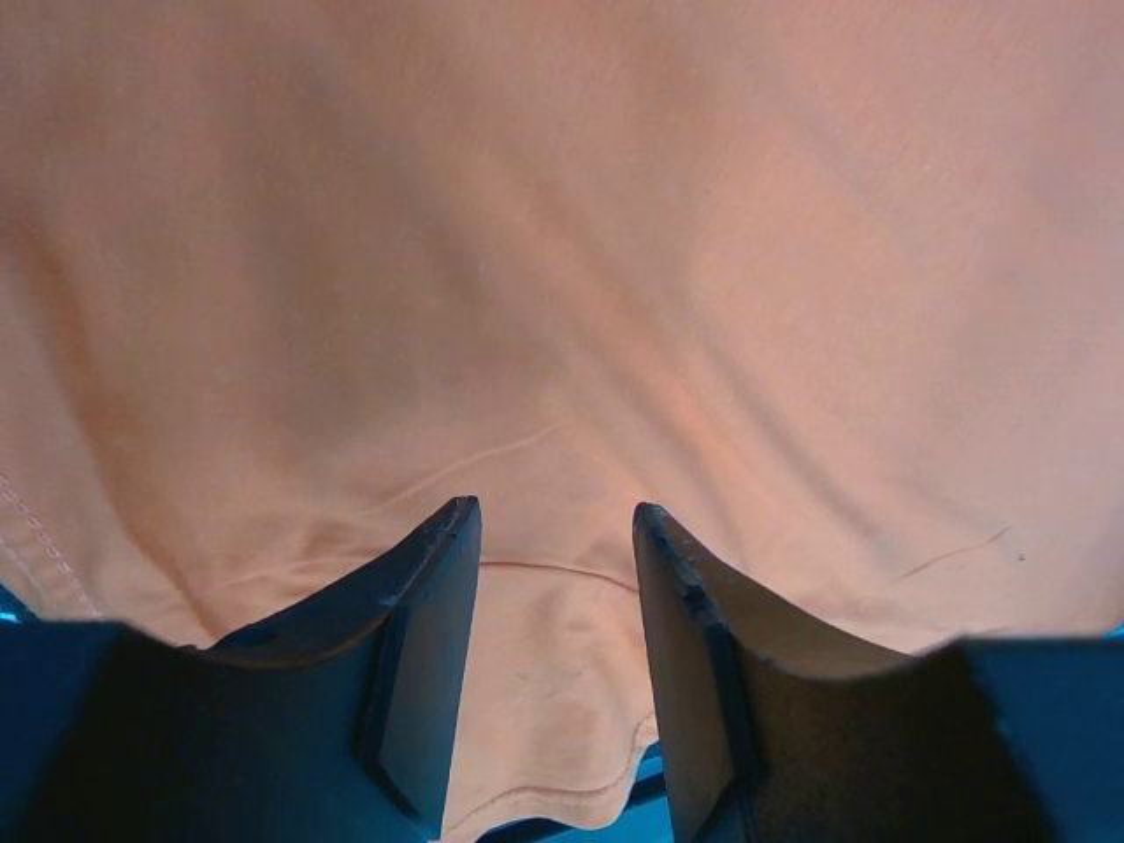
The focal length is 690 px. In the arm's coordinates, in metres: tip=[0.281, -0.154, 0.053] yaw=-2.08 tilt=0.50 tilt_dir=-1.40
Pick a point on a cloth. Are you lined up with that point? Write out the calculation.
Cloth: at (766, 267)
Going straight down, the gripper lands at: (494, 420)
Gap right in the image: about 0.080 m
Gap up in the image: about 0.033 m
Image right, in the arm's axes = (cos(yaw), sin(yaw)) = (cos(-2.08), sin(-2.08)) = (-0.487, -0.873)
Image up, in the arm's axes = (-sin(yaw), cos(yaw)) = (0.873, -0.487)
Move = gap right * image right + gap up * image up = 0.080 * (-0.487, -0.873) + 0.033 * (0.873, -0.487) = (-0.010, -0.086) m
Target = tip + move = (0.281, -0.154) + (-0.010, -0.086) = (0.271, -0.240) m
Length of the move = sqrt((-0.010)^2 + (-0.086)^2) = 0.087 m
Lined up (within 0.02 m)? 0.087 >= 0.02, so no
